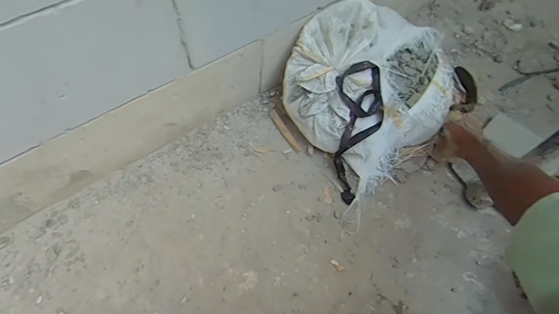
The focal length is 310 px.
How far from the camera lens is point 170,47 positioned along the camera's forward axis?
0.51 meters

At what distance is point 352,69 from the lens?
2.288ft

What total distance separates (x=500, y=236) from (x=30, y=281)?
3.225 ft

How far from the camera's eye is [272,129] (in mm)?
783

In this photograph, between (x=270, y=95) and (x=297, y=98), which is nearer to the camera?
(x=297, y=98)

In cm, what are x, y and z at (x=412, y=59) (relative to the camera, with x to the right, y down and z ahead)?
(32.7, -24.1, 78.4)

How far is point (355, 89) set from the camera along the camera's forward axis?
73.6 centimetres

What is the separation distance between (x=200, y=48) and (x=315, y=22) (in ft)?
0.88

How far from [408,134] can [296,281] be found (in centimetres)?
41.4

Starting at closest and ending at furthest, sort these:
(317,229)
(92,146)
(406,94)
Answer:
(92,146), (317,229), (406,94)

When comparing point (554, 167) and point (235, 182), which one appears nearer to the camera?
point (235, 182)

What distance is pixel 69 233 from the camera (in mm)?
635

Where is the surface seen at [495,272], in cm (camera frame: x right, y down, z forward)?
(44.8, 24.1, 65.8)

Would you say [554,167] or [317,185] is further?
[554,167]

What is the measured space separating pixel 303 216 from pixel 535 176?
405 mm

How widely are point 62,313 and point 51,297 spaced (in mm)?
42

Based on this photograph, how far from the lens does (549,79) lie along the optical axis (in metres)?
0.93

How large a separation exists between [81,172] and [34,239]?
0.17 m

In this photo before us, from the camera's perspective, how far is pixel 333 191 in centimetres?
71.9

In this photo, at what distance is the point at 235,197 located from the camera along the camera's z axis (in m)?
0.70

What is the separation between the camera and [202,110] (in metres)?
0.70

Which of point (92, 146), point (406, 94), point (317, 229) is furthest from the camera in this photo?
point (406, 94)

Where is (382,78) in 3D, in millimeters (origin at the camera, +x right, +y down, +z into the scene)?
(239, -183, 737)
